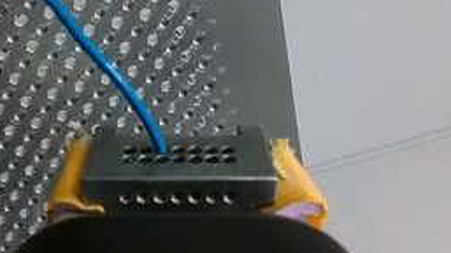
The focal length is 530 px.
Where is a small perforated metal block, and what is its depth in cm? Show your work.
Pixel: (211, 176)
Opposite edges: (86, 169), (272, 169)
Size in pixels = 272 − 86 = 186 px
Actual size ≈ 3.9 cm
Depth = focal length × actual size ÷ size in pixels = 530 × 3.9 ÷ 186 = 11.1 cm
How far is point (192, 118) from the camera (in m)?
0.408
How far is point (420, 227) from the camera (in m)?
0.668
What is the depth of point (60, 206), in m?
0.110
